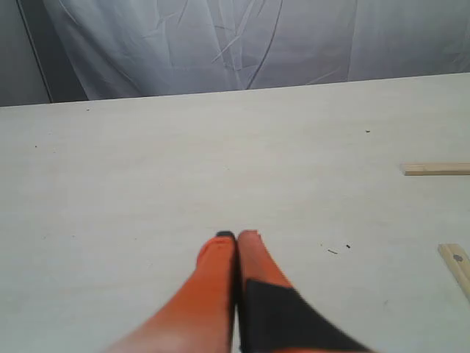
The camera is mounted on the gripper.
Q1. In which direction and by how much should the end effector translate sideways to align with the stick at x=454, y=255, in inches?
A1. 7.9 right

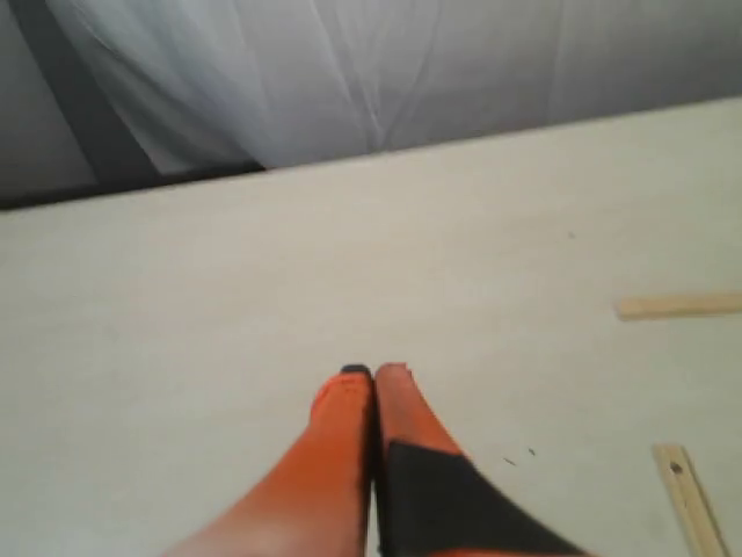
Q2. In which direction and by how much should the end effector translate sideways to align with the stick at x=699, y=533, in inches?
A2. 8.1 right

